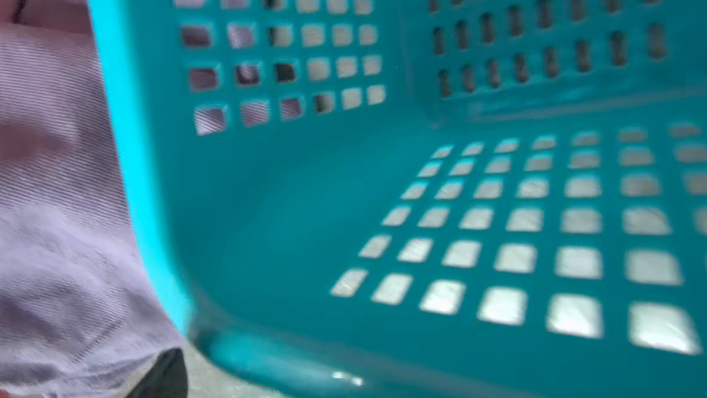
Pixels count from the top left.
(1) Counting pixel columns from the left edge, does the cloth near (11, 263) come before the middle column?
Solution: yes
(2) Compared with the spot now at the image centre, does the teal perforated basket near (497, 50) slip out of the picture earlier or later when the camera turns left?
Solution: earlier
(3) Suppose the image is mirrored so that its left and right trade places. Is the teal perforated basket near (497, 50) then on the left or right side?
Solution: left
